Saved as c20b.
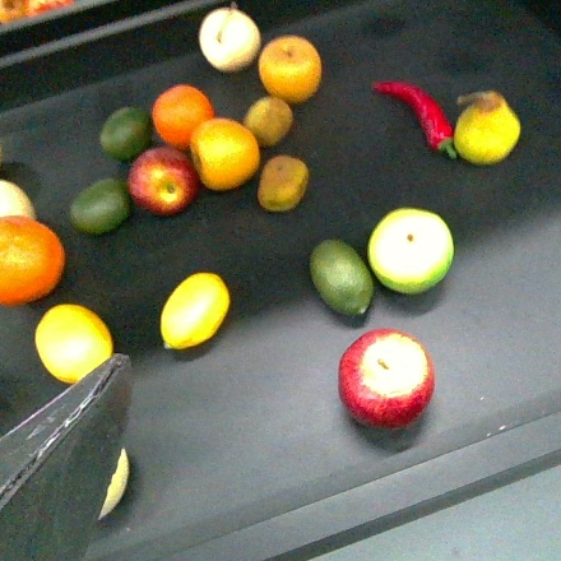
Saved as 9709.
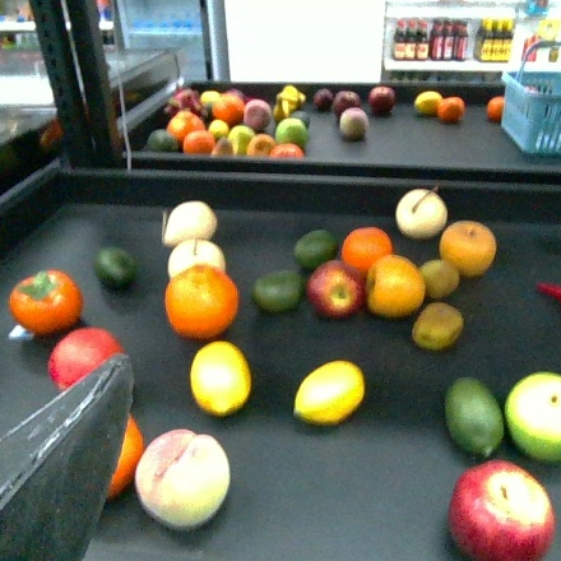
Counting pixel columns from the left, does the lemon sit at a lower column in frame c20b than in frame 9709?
yes
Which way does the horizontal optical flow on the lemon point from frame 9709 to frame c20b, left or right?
left
